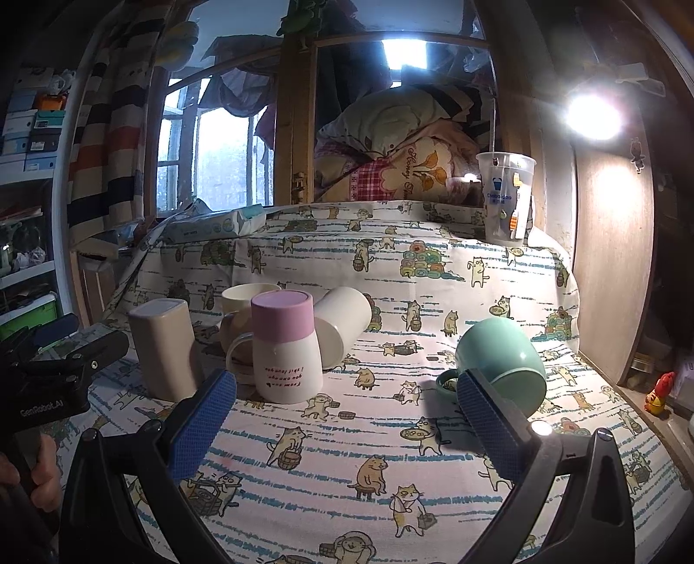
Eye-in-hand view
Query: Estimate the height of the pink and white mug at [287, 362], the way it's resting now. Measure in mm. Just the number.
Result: 105
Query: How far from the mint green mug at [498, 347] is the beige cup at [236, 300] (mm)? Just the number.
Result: 290
